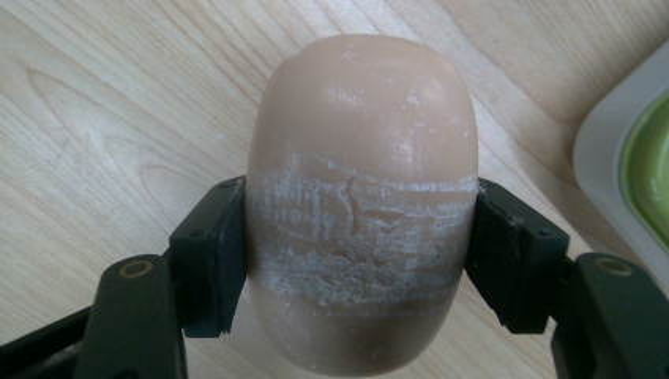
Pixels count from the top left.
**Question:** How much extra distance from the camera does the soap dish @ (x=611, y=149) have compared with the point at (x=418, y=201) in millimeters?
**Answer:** 33 millimetres

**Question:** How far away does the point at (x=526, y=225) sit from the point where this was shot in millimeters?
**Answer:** 71 millimetres

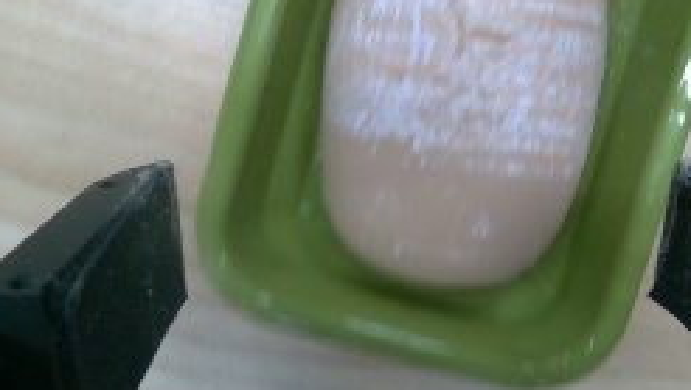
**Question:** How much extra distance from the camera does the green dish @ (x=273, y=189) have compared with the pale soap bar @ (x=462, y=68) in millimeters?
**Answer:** 25 millimetres

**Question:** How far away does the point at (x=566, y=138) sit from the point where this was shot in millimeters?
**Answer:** 115 millimetres

